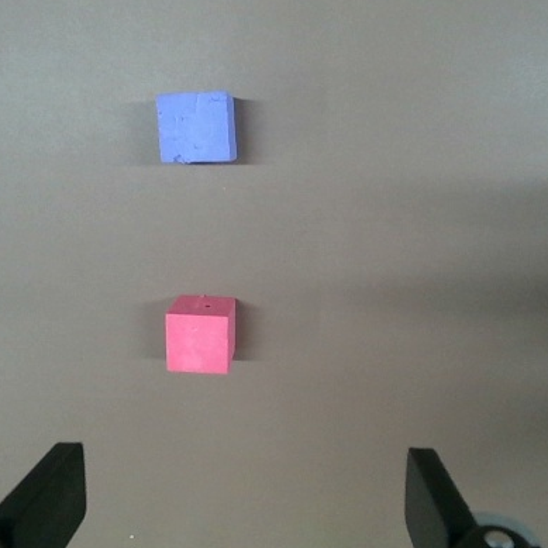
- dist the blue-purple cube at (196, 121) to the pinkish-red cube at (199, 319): 181 millimeters.
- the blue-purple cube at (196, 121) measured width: 65 millimeters.
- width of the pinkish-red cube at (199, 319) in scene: 65 millimeters.
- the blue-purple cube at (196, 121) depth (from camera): 475 millimeters.
